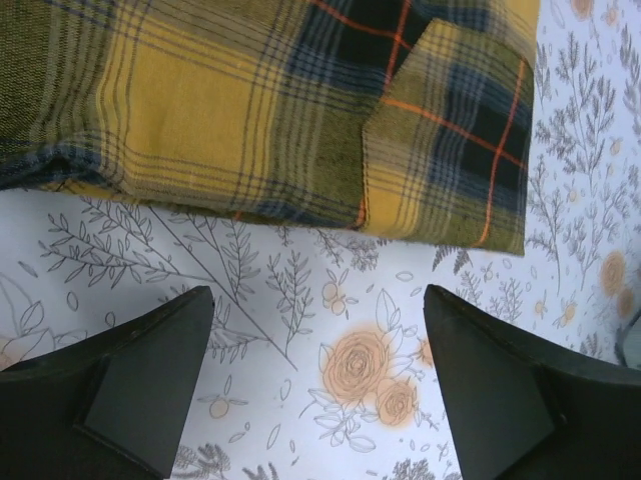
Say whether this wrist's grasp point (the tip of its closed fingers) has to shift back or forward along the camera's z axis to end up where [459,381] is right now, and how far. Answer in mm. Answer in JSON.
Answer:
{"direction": "back", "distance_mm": 37}

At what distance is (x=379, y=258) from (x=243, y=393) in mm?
99

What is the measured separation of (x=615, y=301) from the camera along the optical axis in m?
0.346

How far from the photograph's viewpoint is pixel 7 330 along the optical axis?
5.60 inches

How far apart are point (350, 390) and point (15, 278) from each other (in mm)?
164

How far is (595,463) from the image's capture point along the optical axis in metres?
0.060

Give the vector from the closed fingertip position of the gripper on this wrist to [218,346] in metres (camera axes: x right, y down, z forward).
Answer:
(-0.045, 0.028, 0.031)

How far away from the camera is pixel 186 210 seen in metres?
0.168

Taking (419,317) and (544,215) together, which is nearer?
(419,317)

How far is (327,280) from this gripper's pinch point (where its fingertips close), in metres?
0.055

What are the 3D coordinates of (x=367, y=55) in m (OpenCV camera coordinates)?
(0.018, -0.073, 0.151)

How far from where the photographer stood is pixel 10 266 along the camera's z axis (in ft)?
0.461

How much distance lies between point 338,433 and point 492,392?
0.149m

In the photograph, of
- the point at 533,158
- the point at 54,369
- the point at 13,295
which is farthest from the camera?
the point at 533,158

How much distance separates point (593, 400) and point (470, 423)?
0.054 m

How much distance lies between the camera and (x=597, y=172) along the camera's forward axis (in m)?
0.311

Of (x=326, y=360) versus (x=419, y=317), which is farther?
(x=419, y=317)

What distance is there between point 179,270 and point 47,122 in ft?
0.243

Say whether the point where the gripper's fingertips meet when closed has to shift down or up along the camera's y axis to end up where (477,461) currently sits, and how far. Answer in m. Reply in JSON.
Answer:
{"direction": "down", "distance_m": 0.037}

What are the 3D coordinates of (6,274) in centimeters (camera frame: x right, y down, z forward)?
(-11.3, 1.1, 14.0)

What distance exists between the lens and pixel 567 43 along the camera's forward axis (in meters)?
0.276

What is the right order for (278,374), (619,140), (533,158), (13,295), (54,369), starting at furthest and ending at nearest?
(619,140) → (533,158) → (278,374) → (13,295) → (54,369)

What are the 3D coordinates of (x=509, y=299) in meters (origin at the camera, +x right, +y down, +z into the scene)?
(0.133, 0.039, 0.275)

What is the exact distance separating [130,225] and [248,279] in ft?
0.183

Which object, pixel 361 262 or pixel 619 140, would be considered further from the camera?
pixel 619 140

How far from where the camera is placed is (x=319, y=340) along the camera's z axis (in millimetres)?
206

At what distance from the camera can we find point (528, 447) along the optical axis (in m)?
0.075
